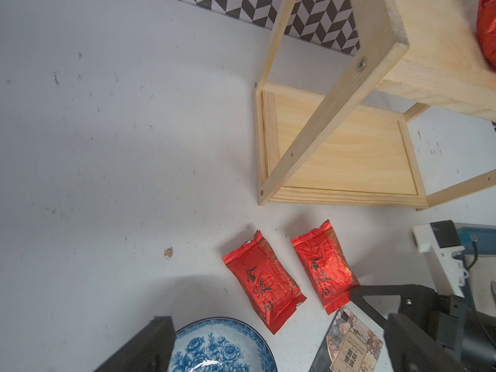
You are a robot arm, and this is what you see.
To grasp the red pkt seen at <273, 291>, the gripper must open about 5.0 cm.
The blue patterned bowl seen at <221, 350> and the red pkt seen at <273, 291> sit about 7.7 cm from each other.
